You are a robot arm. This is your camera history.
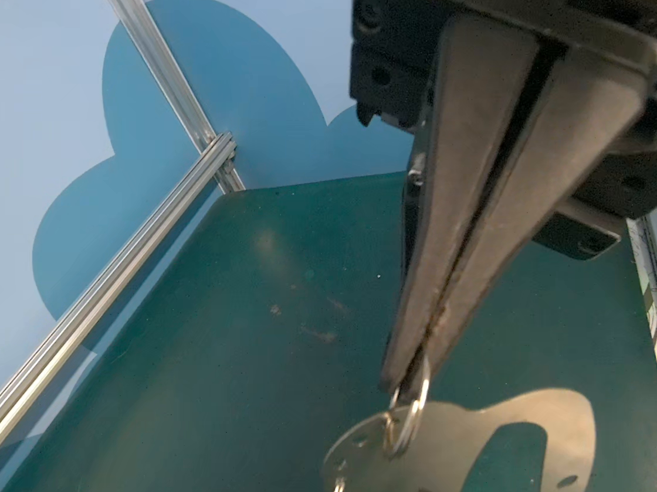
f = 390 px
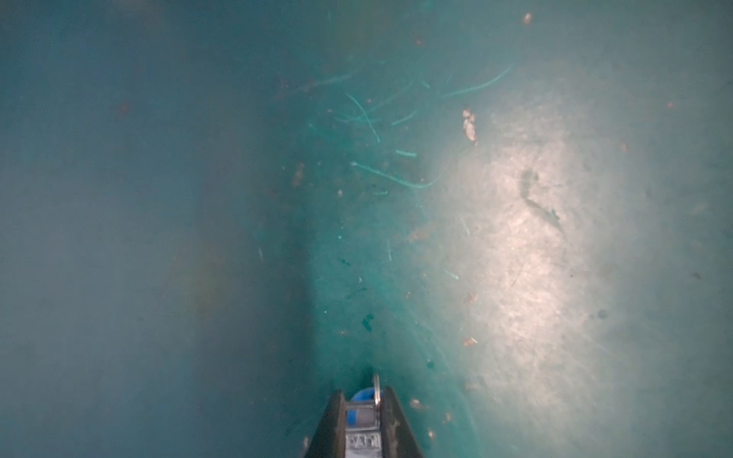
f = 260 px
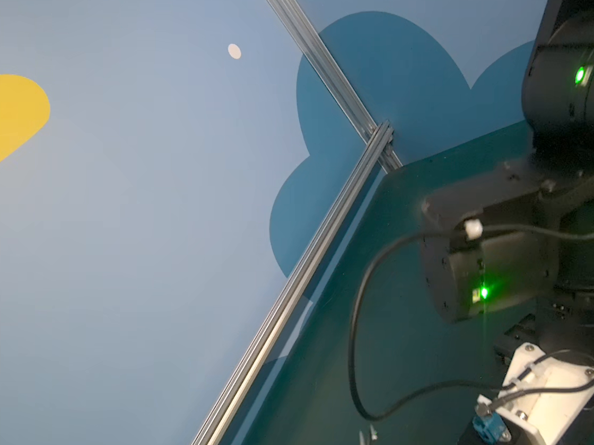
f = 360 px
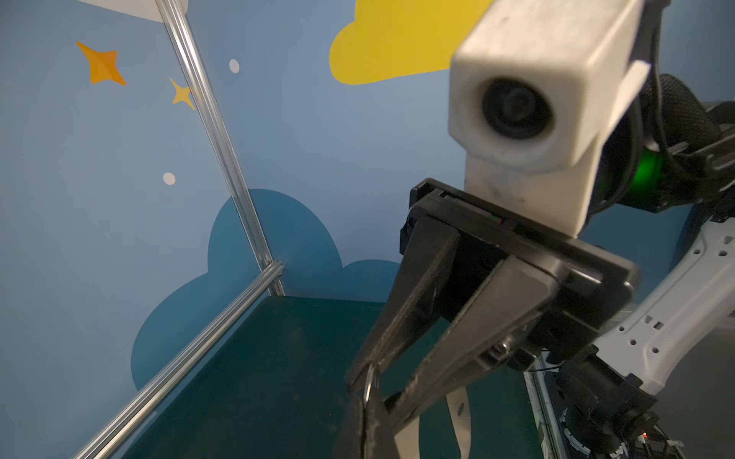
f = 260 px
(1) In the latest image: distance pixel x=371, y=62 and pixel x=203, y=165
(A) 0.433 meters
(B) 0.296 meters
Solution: A
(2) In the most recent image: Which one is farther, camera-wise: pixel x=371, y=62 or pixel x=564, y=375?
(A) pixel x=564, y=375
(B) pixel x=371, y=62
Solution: B
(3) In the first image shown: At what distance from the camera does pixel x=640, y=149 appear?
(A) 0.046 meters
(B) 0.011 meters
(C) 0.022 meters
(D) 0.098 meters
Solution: D
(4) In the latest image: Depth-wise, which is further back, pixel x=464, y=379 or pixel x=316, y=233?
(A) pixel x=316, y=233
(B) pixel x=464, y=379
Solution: A
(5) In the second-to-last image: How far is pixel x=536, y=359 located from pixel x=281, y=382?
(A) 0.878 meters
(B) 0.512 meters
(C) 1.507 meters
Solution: B
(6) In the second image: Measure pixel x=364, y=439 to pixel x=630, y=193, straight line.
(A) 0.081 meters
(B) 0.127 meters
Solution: B
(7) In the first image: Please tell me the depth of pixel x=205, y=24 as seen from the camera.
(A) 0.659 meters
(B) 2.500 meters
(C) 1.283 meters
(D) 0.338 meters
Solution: A
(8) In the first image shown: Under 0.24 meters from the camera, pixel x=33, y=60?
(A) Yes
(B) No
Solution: B
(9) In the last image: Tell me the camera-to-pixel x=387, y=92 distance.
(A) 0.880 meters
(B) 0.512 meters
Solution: B
